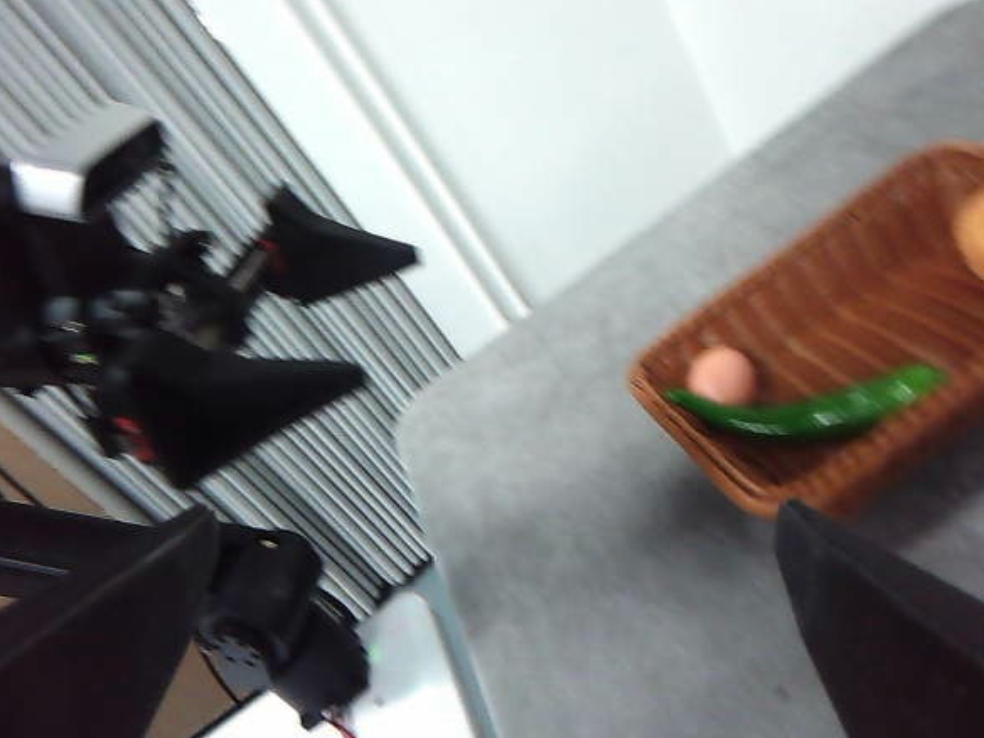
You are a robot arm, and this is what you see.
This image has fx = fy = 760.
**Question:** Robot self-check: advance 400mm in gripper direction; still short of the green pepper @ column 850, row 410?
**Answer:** no

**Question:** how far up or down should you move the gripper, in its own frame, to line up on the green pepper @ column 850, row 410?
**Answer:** down by 123mm

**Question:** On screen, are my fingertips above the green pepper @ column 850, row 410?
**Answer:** no

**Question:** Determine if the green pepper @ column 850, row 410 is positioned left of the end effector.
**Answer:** no

